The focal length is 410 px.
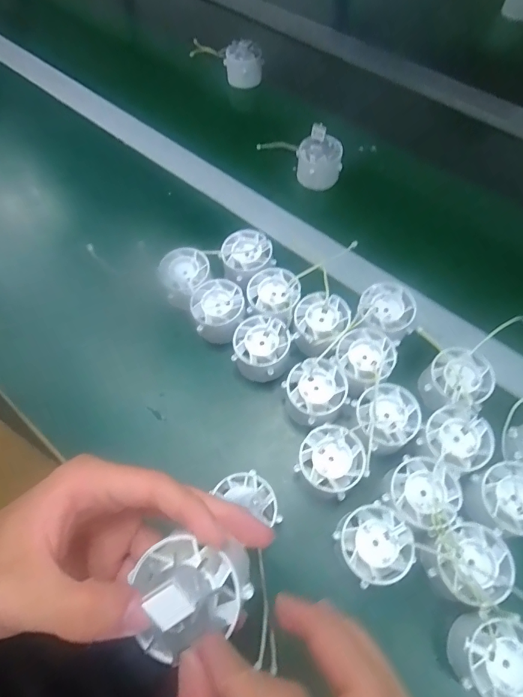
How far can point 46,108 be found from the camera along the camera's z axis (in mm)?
569

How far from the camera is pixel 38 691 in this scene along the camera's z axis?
252 mm

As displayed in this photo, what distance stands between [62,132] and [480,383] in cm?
61.8

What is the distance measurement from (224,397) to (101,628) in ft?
2.172

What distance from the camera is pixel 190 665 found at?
15.8 centimetres

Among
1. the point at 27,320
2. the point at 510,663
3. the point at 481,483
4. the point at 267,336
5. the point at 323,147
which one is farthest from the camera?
the point at 27,320

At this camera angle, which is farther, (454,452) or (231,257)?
(231,257)

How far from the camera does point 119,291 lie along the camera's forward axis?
804 millimetres

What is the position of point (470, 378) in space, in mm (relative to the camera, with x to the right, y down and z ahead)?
(170, 25, 337)

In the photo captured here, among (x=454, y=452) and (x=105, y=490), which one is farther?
(x=454, y=452)

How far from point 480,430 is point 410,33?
0.880 m

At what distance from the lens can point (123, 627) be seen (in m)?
0.163

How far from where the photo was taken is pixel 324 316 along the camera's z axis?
1.227 feet

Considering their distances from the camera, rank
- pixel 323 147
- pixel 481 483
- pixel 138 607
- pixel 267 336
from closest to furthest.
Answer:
pixel 138 607
pixel 481 483
pixel 267 336
pixel 323 147

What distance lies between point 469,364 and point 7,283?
2.534 feet

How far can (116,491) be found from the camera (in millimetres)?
195

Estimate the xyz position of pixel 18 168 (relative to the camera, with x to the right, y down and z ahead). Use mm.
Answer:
(-370, -274, 632)

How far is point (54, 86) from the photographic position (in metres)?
0.603

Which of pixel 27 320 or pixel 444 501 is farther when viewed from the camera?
pixel 27 320

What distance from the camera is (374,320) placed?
1.210 feet

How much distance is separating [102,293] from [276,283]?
526mm

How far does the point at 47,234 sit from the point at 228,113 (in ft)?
1.225

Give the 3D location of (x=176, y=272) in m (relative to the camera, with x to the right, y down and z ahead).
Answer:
(-0.081, -0.073, 0.397)
